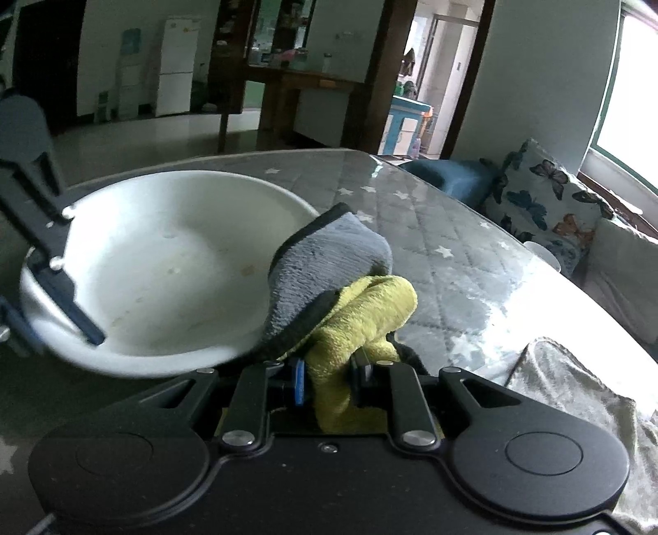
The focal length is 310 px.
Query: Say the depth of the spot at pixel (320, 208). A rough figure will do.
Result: Depth: 35 centimetres.
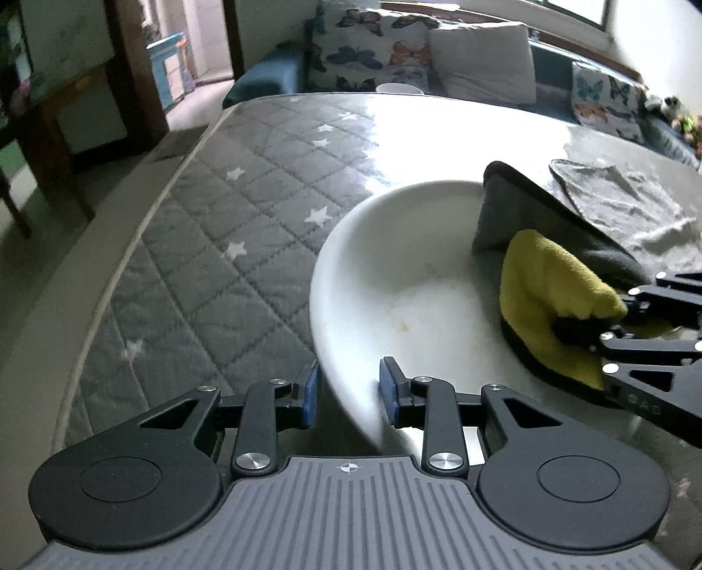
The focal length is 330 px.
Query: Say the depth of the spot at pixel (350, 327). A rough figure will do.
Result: Depth: 15 centimetres.
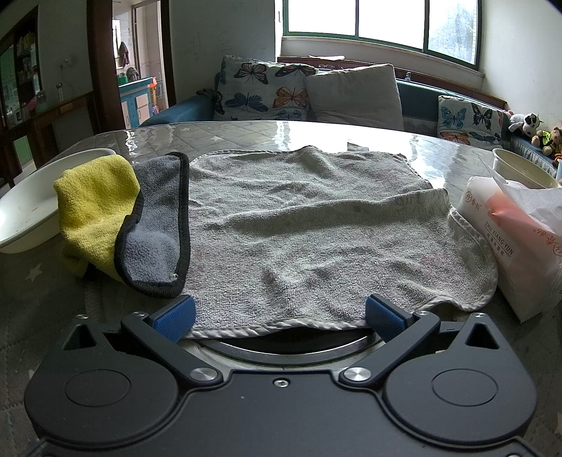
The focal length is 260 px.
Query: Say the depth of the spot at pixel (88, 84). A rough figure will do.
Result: Depth: 157 centimetres.
